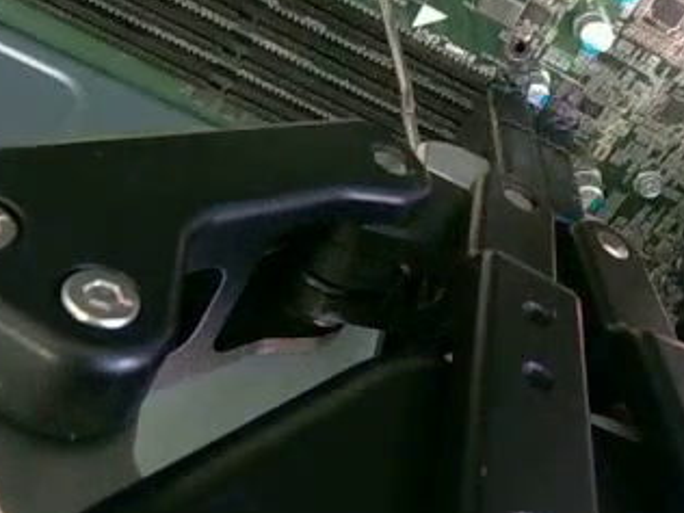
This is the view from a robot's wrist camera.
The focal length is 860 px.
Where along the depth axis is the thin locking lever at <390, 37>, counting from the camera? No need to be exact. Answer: About 203 mm
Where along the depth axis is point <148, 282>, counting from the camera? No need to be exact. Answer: About 79 mm
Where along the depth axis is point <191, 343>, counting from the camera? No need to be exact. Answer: About 97 mm
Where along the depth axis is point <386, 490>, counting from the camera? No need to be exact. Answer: About 73 mm
